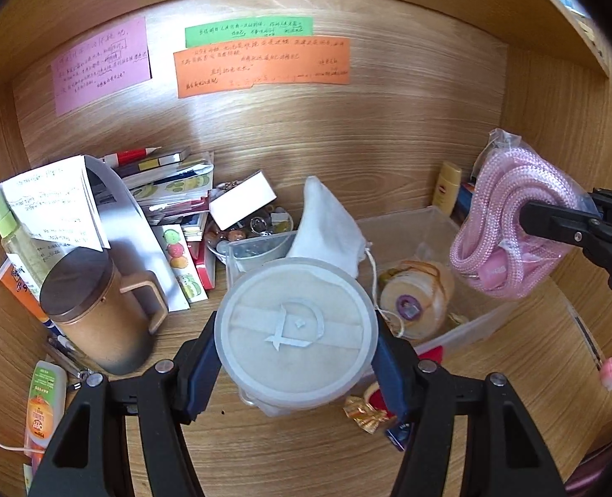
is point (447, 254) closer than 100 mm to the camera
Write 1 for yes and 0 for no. 0
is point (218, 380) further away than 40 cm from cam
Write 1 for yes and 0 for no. 0
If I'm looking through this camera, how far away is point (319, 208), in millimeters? 200
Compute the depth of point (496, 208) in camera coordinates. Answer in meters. 0.118
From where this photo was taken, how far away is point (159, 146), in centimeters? 26.5
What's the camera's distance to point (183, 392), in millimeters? 64
